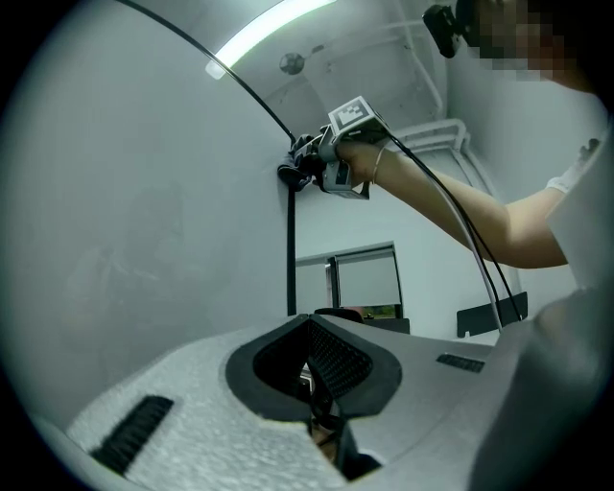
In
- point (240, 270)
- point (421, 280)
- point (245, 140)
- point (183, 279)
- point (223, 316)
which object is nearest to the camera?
point (183, 279)

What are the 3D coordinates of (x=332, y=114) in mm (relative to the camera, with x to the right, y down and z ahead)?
(42, -224, 192)

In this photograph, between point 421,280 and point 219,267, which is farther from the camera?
point 421,280

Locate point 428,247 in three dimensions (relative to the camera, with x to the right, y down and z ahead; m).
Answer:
(1.242, 0.011, 1.237)

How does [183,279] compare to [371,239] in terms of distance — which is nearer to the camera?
[183,279]

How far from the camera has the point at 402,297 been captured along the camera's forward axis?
126.9 centimetres

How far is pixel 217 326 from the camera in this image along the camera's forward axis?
12.5 centimetres

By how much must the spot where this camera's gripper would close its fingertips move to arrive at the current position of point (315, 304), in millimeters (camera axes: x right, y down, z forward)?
(93, 718, 1738)

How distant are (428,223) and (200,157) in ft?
6.002

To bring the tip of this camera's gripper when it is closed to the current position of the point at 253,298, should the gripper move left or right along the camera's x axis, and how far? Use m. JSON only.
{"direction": "left", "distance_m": 0.077}

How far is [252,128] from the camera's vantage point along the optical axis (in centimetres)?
22.3

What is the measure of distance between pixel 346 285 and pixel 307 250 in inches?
27.15

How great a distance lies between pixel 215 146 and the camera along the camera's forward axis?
153 mm

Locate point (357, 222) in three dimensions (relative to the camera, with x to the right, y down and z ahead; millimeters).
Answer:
(604, -290, 1690)

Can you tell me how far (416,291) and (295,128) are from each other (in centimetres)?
276.8

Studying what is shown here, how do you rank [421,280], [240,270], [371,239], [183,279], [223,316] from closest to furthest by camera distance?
[183,279] < [223,316] < [240,270] < [421,280] < [371,239]

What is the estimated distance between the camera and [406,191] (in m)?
0.181

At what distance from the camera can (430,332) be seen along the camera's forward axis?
1030mm

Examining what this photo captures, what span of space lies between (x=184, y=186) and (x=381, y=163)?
25.9cm

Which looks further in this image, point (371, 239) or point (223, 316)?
point (371, 239)

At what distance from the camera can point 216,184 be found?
15.2 centimetres

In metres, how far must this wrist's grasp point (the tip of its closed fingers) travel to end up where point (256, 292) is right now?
0.103

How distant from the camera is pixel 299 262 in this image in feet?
6.910

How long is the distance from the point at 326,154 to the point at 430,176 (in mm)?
161

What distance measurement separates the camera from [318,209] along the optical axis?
202.4cm

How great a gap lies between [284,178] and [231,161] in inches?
4.72

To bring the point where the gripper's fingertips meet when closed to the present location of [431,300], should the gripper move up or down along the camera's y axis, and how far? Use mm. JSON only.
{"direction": "down", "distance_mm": 473}
